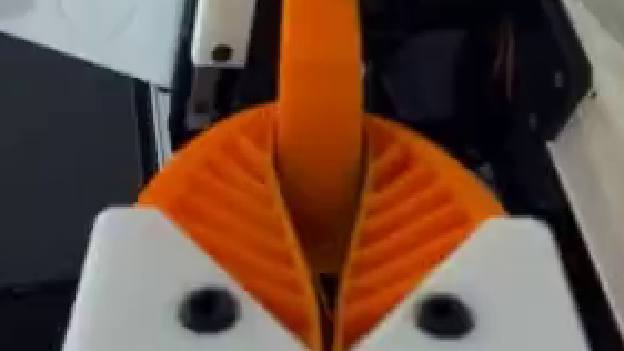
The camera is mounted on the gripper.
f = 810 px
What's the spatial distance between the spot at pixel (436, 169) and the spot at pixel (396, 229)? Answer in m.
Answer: 0.017
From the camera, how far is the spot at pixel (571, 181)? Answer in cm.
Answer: 44.0
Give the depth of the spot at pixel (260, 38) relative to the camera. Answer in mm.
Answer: 279
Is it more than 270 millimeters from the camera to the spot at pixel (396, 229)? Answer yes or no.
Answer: No.
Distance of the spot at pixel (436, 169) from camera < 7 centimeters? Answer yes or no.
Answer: No.
